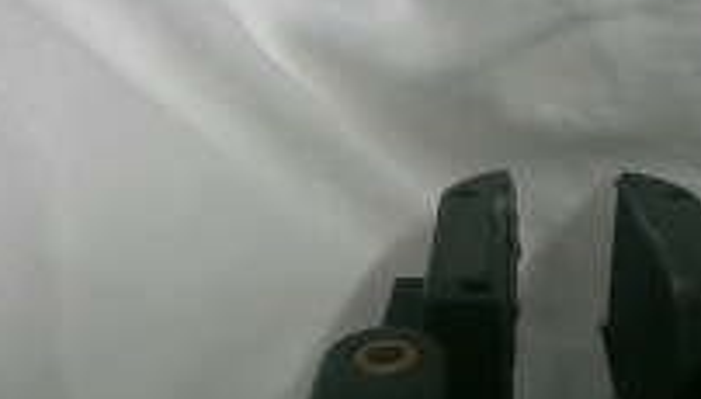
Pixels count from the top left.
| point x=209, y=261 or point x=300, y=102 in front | point x=209, y=261 |
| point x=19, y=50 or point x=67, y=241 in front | point x=67, y=241 |
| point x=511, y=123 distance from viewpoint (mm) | 149 |
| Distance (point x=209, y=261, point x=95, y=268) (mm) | 18 |
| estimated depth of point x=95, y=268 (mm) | 136 |
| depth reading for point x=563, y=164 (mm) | 144 |
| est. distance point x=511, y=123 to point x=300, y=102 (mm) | 44 |
